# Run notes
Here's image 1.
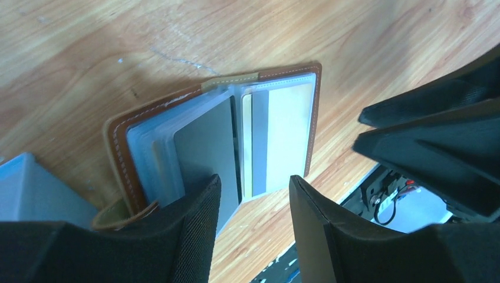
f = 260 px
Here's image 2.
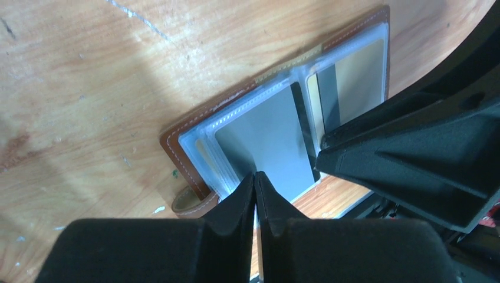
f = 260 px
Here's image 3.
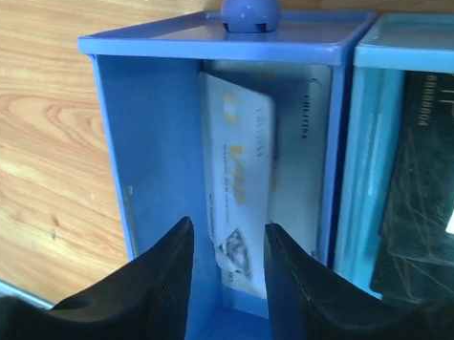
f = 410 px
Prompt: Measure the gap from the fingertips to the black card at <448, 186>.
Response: About 8.3 centimeters.

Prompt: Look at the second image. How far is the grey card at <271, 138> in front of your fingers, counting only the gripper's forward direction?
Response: About 1.7 centimeters.

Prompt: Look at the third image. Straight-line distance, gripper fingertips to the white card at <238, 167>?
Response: About 4.1 centimeters.

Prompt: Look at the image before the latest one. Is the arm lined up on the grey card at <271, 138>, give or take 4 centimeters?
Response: Yes.

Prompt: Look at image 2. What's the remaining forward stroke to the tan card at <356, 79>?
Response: About 5.3 centimeters.

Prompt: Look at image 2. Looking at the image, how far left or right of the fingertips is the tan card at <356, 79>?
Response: 6.4 centimeters right.

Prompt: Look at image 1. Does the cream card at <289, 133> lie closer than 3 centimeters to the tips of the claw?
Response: No.

